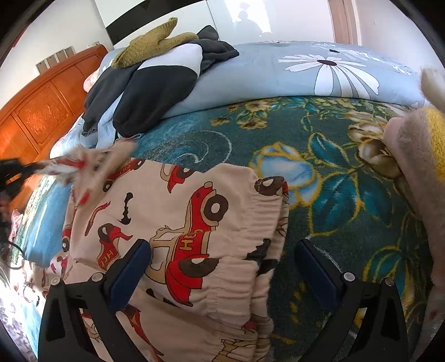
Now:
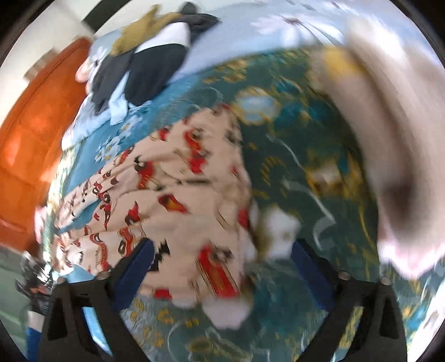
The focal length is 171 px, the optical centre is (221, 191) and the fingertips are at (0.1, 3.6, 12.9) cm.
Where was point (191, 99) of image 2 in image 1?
[188, 144]
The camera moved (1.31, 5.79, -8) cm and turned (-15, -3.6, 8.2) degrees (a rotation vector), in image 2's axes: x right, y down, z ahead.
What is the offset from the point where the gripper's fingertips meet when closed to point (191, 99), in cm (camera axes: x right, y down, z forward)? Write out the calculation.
In image 1: (188, 144)
Lens distortion: too large to triangulate
Depth: about 28.6 cm
Right of the camera: about -5.7 cm
Down from the camera: about -17.3 cm
Offset = (right, down, depth) - fingertips = (-5.7, -17.3, 28.6) - (0.1, 3.6, 12.9) = (-5.8, -20.9, 15.7) cm
Between the fingers? no
